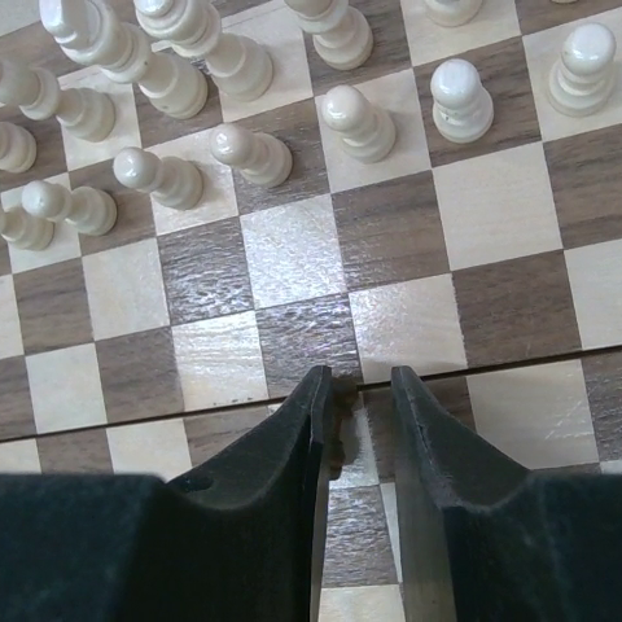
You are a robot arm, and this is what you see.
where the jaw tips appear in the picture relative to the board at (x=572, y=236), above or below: below
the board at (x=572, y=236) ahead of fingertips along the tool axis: 1.1 inches
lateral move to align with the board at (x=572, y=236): 2.2 inches right
